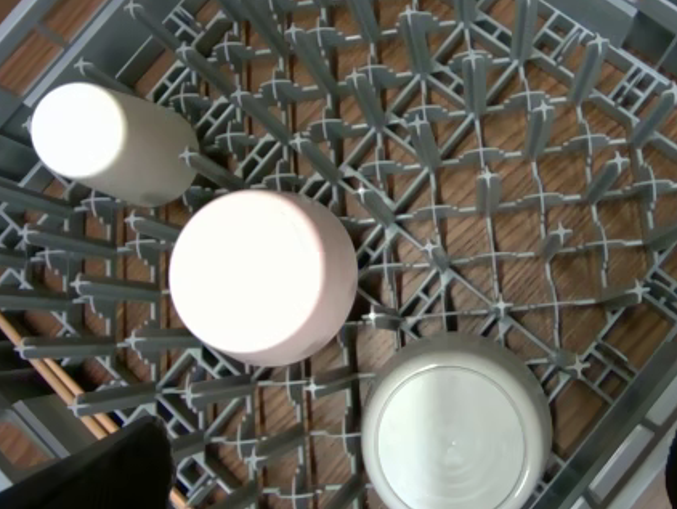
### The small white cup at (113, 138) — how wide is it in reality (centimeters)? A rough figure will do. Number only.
6

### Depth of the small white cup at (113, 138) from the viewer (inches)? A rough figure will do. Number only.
12

